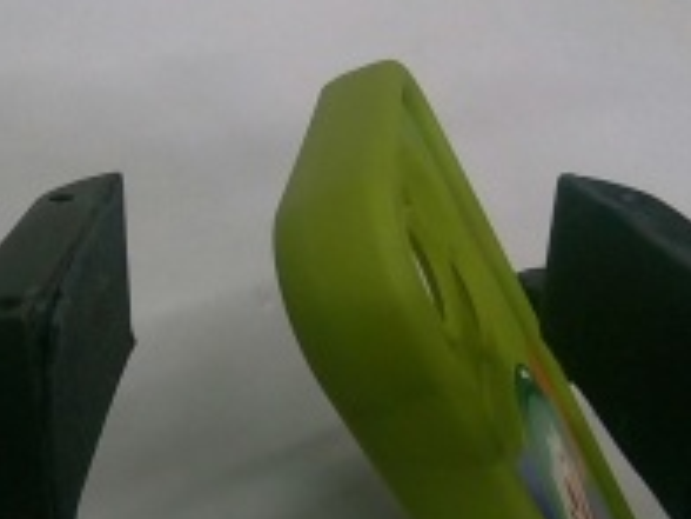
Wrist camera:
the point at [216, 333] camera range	190 millimetres
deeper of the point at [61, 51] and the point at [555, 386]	The point at [61, 51]
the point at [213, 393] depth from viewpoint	183 millimetres
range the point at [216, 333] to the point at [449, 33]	161 millimetres
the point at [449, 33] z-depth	290 millimetres
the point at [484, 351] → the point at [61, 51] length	145 millimetres
